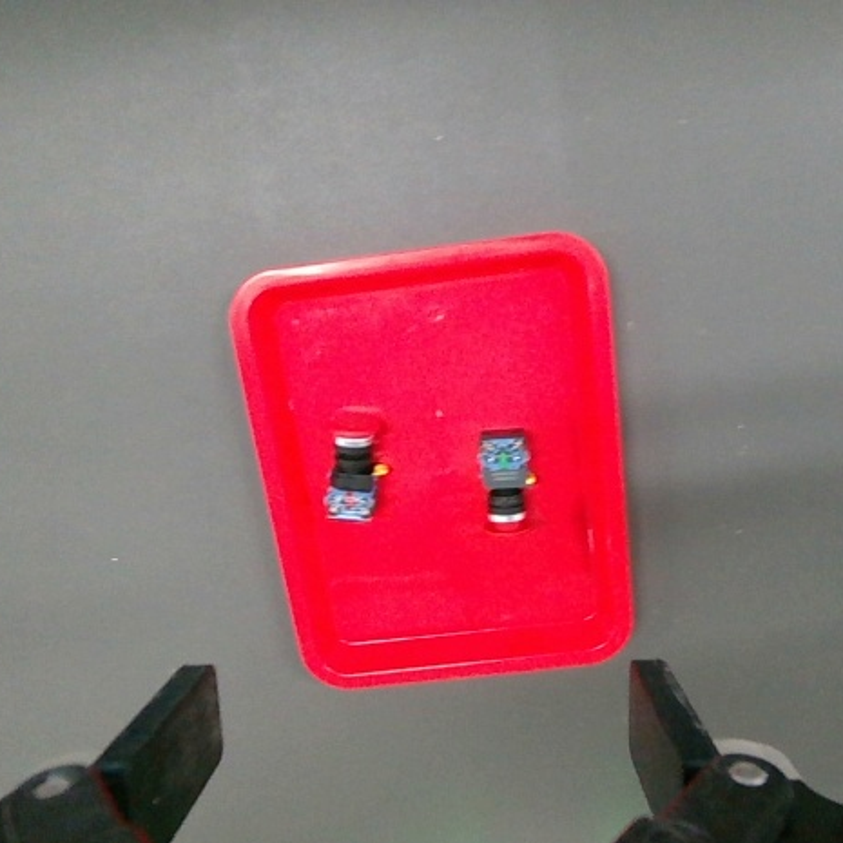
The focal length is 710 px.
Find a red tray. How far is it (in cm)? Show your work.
Pixel: (455, 343)
Endpoints: (413, 252), (460, 675)
Span in pixels = sqrt((460 - 413)^2 + (675 - 252)^2) = 426 px
Physical span: about 33.7 cm
Depth = focal length * physical span / span in pixels = 710 * 33.7 / 426 = 56.2 cm
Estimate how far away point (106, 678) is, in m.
0.604
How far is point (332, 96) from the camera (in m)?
0.482
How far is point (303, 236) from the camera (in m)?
0.506
